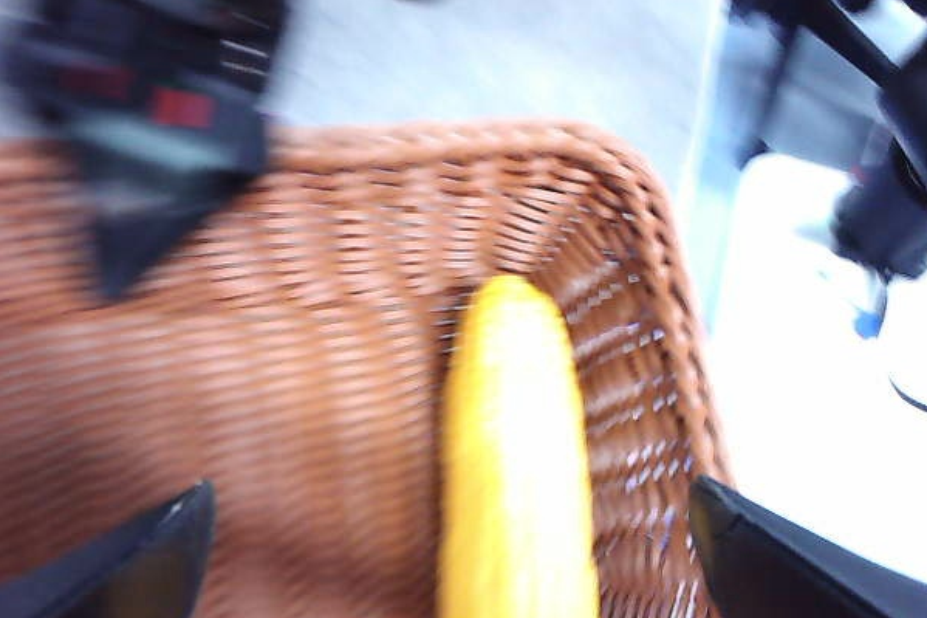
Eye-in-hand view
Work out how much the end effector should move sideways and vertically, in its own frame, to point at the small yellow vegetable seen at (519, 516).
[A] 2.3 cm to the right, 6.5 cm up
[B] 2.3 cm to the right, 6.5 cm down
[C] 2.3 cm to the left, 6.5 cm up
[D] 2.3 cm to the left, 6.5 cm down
[B] 2.3 cm to the right, 6.5 cm down
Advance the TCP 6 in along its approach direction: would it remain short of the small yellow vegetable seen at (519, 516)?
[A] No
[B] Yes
[A] No
